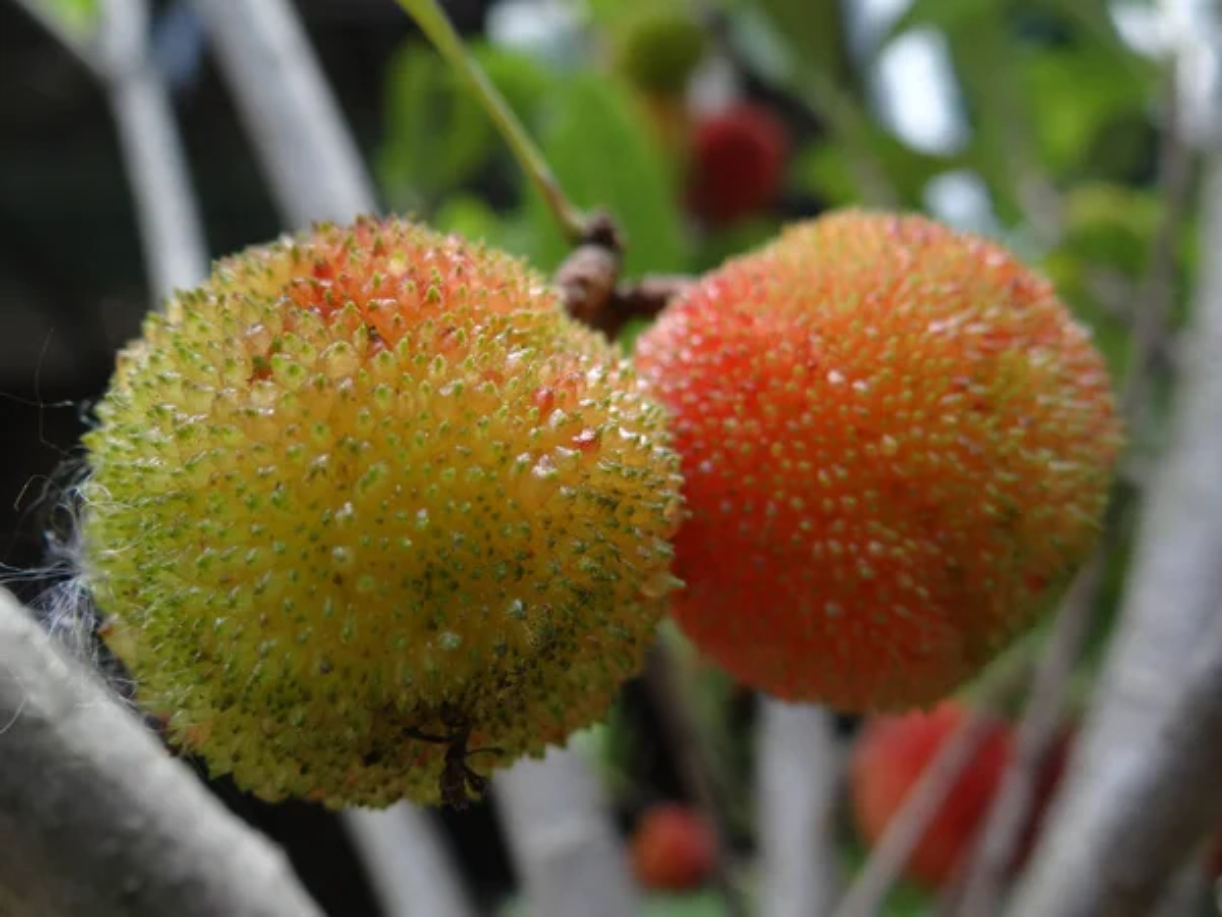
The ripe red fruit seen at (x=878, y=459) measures 2.0 centimeters across.
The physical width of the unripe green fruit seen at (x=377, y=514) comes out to 2.0 centimeters.
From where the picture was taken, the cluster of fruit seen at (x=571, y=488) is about 6.4 centimeters away.
